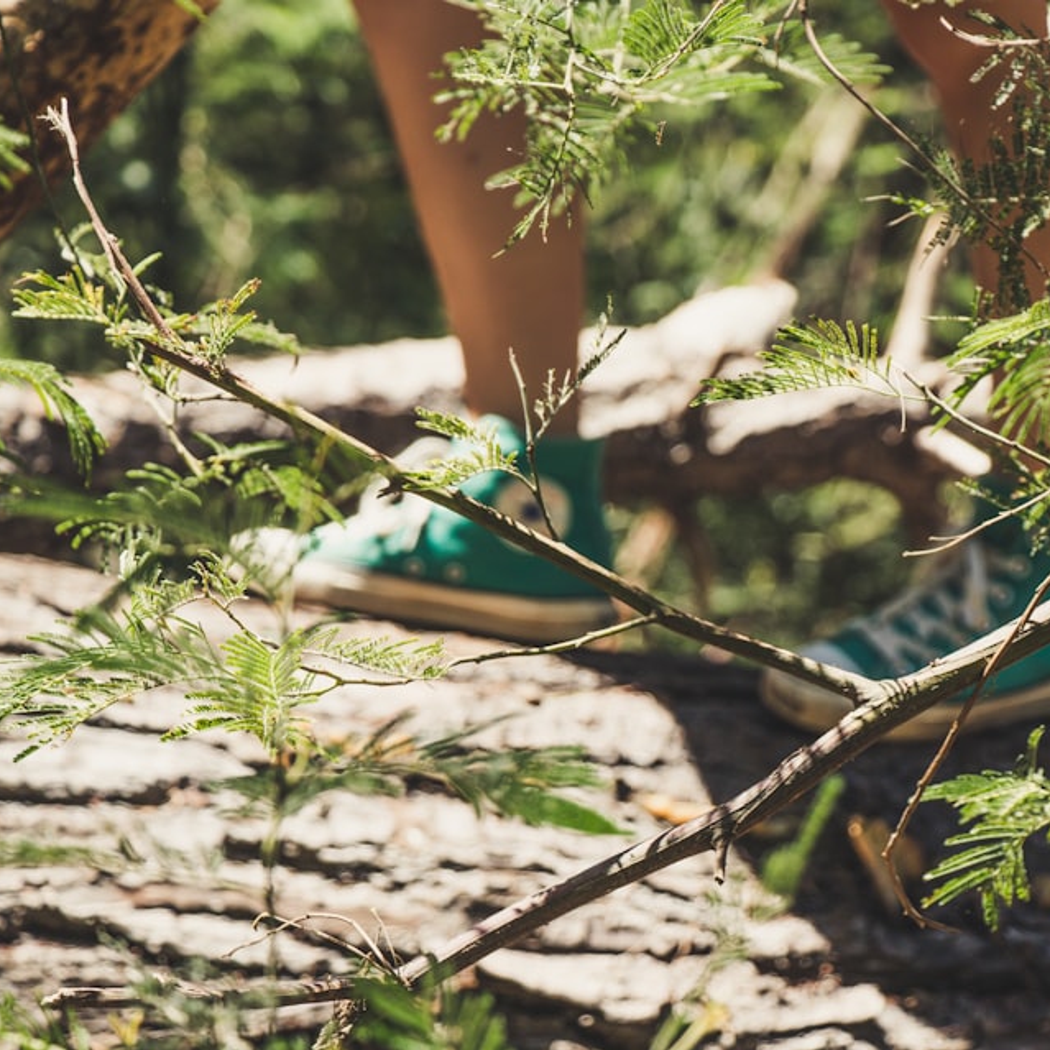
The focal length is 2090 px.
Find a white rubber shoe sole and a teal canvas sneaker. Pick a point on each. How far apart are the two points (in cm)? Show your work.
White rubber shoe sole: pixel (451, 605), depth: about 145.5 cm
Teal canvas sneaker: pixel (950, 626), depth: about 142.5 cm
Offset across the image: about 34.4 cm
Depth offset = 145.5 - 142.5 = 3.0 cm
Straight-line distance = sqrt(offset across the image^2 + depth offset^2) = sqrt(34.4^2 + 3.0^2) = 34.5 cm
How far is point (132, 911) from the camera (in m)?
1.241
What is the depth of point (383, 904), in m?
1.260
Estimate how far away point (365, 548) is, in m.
1.435
